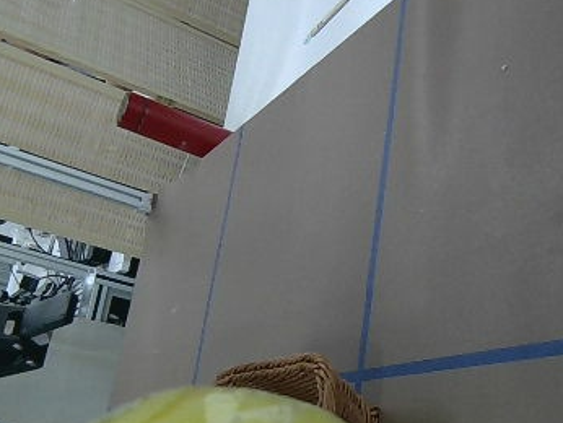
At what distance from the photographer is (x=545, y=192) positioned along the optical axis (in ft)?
1.638

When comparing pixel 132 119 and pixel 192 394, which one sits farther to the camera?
pixel 132 119

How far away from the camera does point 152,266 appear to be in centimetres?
134.5

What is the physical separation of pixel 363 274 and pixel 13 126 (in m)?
1.334

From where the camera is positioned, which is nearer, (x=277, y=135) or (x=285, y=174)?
(x=285, y=174)

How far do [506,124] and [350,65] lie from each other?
1.046ft

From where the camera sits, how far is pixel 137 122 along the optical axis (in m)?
1.311

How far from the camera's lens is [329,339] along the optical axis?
70.4cm

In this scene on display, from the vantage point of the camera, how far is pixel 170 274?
1230 millimetres

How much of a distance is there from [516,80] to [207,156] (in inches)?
28.66

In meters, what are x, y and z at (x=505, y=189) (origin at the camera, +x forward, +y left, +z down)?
(0.540, -0.163, -0.016)

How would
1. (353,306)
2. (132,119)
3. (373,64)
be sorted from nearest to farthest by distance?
(353,306) < (373,64) < (132,119)

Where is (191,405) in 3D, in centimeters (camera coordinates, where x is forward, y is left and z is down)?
(12.5, 1.5, 3.2)

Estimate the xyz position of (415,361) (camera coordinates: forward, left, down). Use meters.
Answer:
(0.572, -0.104, 0.117)

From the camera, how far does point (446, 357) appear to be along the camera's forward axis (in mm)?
539

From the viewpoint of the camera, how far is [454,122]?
2.056ft

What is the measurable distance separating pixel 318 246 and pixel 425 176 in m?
0.180

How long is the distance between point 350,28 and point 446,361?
715 mm

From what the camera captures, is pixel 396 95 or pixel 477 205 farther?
pixel 396 95

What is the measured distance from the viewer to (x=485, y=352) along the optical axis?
504mm

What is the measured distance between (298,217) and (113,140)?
111.9cm

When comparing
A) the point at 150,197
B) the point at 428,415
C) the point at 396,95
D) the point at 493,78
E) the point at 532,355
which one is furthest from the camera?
the point at 150,197

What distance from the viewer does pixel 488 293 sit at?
51.8cm
